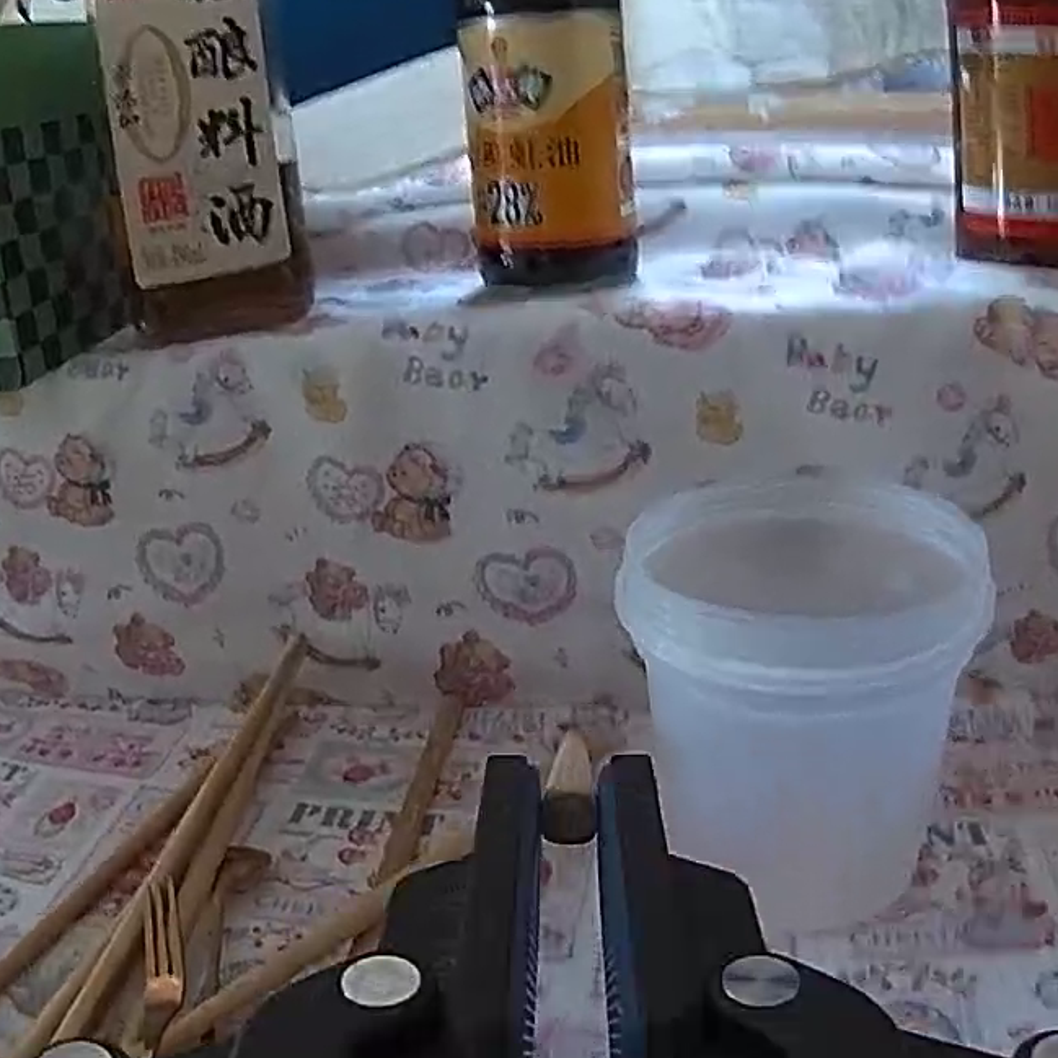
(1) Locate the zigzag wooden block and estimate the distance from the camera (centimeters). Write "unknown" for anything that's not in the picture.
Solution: unknown
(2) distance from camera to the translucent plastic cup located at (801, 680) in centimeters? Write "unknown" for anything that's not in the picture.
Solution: 21 cm
